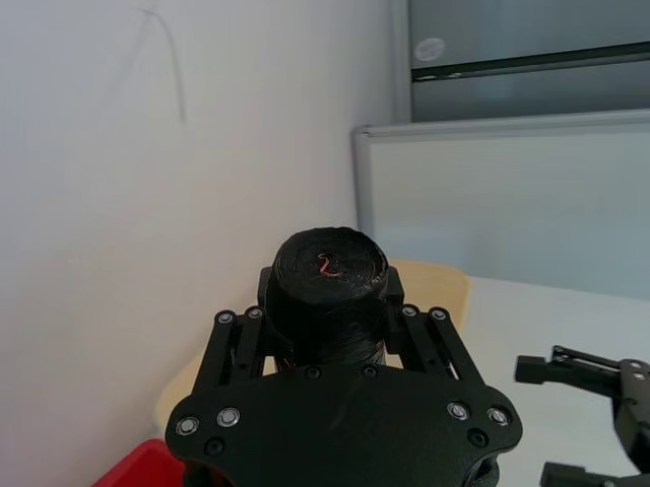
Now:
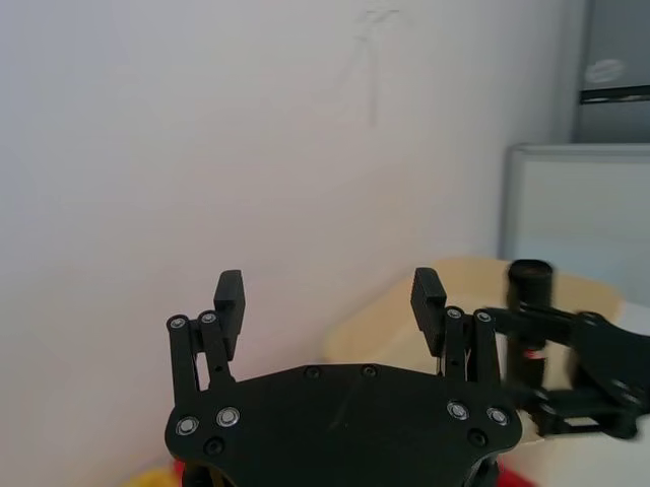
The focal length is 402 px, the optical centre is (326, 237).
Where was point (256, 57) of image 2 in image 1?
[67, 39]
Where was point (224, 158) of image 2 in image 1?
[41, 174]
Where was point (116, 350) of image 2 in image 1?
out of view
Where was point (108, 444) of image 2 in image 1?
out of view
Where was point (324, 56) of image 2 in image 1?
[169, 36]
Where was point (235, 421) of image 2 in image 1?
on the gripper
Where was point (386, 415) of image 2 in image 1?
on the gripper
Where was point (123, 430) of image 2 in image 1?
out of view
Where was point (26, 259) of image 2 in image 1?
out of view
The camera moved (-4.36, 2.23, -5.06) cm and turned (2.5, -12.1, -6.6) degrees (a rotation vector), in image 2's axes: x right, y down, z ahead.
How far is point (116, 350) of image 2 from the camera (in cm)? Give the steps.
In image 1: out of view, so can't triangulate
Depth ≈ 34.0 cm
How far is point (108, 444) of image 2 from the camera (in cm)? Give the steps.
In image 1: out of view, so can't triangulate
Depth ≈ 34.4 cm
